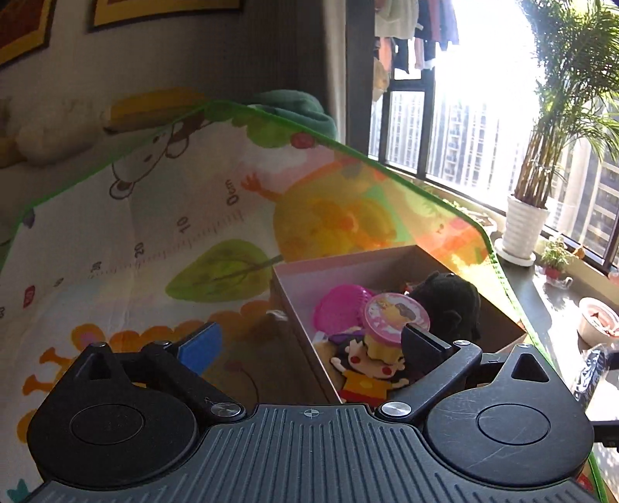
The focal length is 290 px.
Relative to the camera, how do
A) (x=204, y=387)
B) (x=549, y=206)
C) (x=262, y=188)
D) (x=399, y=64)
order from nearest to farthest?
(x=204, y=387), (x=262, y=188), (x=549, y=206), (x=399, y=64)

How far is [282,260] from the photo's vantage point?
44.0 centimetres

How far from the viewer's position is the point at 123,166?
52.1 cm

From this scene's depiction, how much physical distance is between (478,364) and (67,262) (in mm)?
666

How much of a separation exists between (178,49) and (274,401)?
51.29 inches

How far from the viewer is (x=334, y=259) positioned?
327 millimetres

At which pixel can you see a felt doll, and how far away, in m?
[364, 372], 0.226 m

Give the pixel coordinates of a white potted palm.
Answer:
[526, 228]

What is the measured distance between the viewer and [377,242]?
0.439 metres

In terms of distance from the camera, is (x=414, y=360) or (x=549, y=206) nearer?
(x=414, y=360)

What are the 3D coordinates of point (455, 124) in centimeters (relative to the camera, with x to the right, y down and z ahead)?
(136.2, -123.1, 226.5)

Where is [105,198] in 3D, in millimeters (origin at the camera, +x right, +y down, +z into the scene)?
(-438, -123, 498)

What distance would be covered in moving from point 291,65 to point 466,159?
2.112m

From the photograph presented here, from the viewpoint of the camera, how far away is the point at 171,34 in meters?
0.847

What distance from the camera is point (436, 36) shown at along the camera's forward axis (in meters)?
1.412

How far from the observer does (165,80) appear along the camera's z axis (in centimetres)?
93.3

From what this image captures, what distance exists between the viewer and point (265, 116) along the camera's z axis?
1.644 feet

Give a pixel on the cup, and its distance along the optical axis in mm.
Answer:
(397,315), 221 mm

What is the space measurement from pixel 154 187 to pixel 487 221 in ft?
7.296

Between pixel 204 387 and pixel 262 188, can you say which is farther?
pixel 262 188
